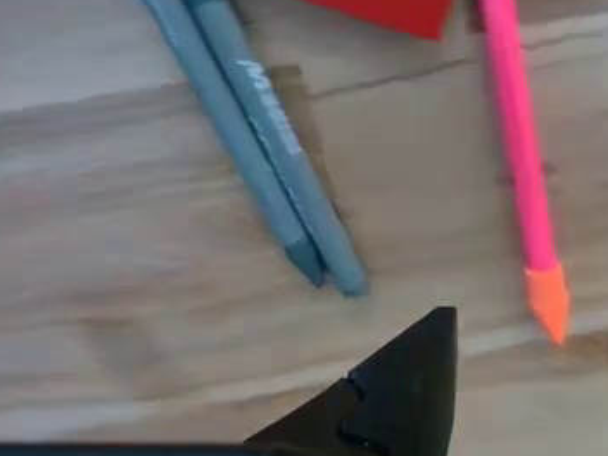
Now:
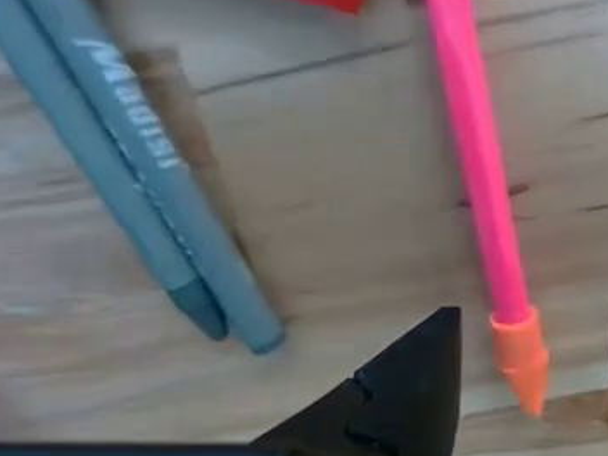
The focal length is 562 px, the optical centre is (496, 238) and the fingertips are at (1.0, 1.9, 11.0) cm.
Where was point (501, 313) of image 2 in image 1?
[534, 263]
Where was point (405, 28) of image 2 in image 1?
[468, 49]
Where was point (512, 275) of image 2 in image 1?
[542, 234]
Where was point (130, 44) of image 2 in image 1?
[268, 62]
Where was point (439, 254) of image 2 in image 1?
[489, 220]
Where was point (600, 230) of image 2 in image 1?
out of view
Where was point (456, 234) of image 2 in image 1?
[502, 204]
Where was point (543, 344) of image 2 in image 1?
[565, 291]
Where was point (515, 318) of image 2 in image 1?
[545, 266]
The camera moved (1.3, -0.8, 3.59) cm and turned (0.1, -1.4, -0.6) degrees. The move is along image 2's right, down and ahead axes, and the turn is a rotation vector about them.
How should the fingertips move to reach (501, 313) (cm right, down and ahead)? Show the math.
Same point in image 1: (534, 263)
Lens distortion: small
Corrected for the turn = (534, 263) rotated by (-0.1, 1.4, 0.6) degrees = (548, 265)
Shift in y = 265 − 313 = -48 px
Pixels from centre = 265 − 238 = 27 px
Depth = (focal length × move down − pixels from centre × move ahead) ÷ shift = (562 × (-0.8) − 27 × 3.59) ÷ (-48) = (-449.6 − 96.93) ÷ (-48) = -546.53 ÷ (-48) = 11.4 cm
Right of the camera = (x − centre x) × depth ÷ focal length = (501 − 496) × 11.4 ÷ 562 = 0.1 cm
Down from the camera = (y − centre y) × depth ÷ focal length = (313 − 238) × 11.4 ÷ 562 = 1.5 cm
Offset = (right, down, depth) − fingertips = (0.1, 1.5, 11.4) − (1.0, 1.9, 11.0) = (-0.9, -0.4, 0.4) cm
Would the fingertips close on that exact spot? maybe
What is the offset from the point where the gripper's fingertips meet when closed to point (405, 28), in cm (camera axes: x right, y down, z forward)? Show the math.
Same point in image 1: (468, 49)
Lens distortion: small
Corrected for the turn = (468, 49) rotated by (-0.1, 1.4, 0.6) degrees = (484, 50)
Shift in x = 484 − 405 = 79 px
Pixels from centre = 484 − 496 = -12 px
Depth = (focal length × move right − pixels from centre × move ahead) ÷ shift = (562 × 1.3 − (-12) × 3.59) ÷ 79 = (730.6 − (-43.08)) ÷ 79 = 773.68 ÷ 79 = 9.8 cm
Right of the camera = (x − centre x) × depth ÷ focal length = (405 − 496) × 9.8 ÷ 562 = -1.6 cm
Down from the camera = (y − centre y) × depth ÷ focal length = (28 − 238) × 9.8 ÷ 562 = -3.7 cm
Offset = (right, down, depth) − fingertips = (-1.6, -3.7, 9.8) − (1.0, 1.9, 11.0) = (-2.6, -5.6, -1.2) cm
Would the fingertips close on that exact spot? no
